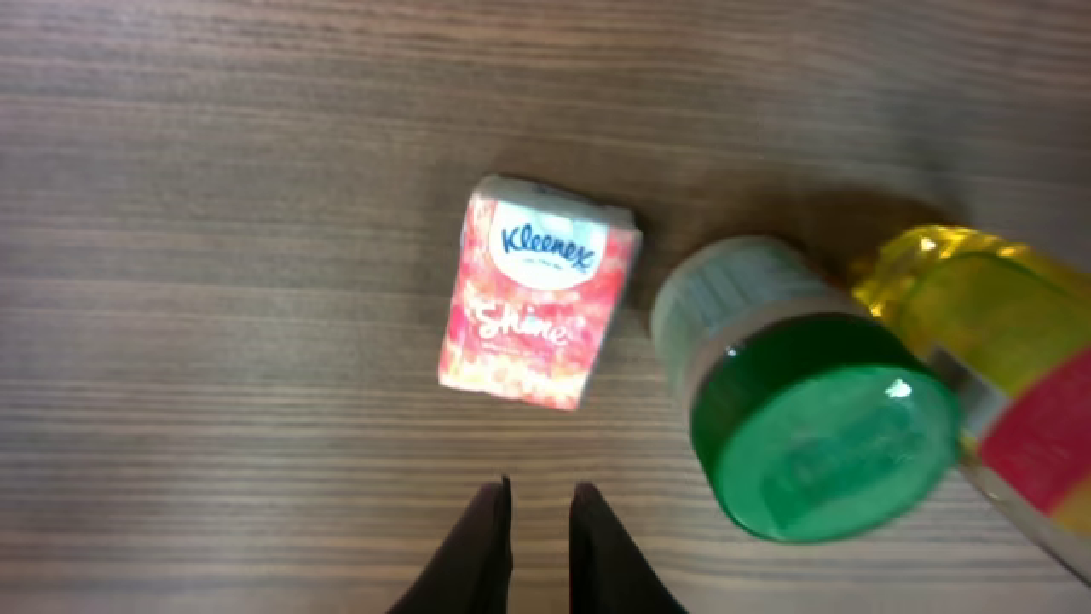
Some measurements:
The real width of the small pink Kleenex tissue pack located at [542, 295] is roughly 5 cm.
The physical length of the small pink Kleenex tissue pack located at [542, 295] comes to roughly 8 cm.
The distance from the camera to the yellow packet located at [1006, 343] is 14 cm.
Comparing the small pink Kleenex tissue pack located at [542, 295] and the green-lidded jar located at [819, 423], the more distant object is the small pink Kleenex tissue pack.
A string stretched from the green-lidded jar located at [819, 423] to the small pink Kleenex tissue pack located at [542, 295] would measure 9 cm.
